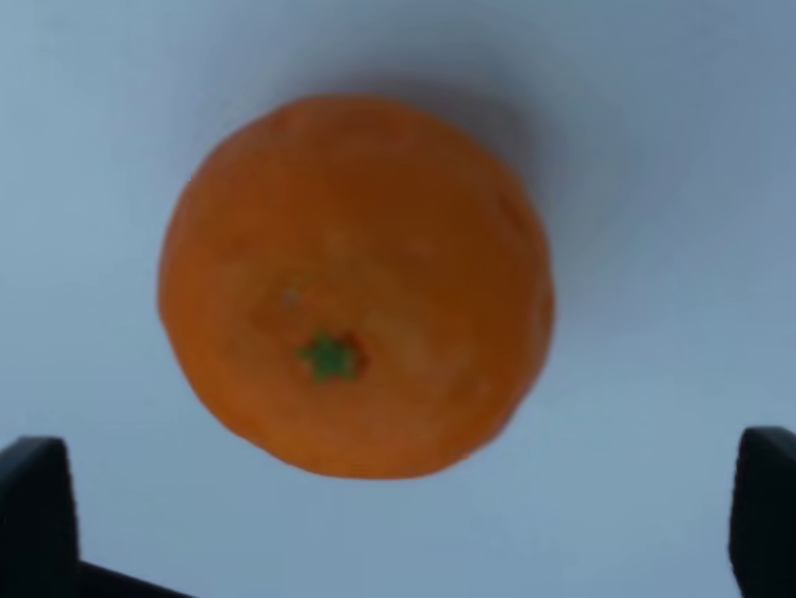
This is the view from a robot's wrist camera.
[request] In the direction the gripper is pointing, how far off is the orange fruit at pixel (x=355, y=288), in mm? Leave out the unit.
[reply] 34
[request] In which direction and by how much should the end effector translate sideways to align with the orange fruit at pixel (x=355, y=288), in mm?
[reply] 5 to the left
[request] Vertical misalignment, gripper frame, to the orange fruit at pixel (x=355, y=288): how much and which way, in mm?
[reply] 12 up
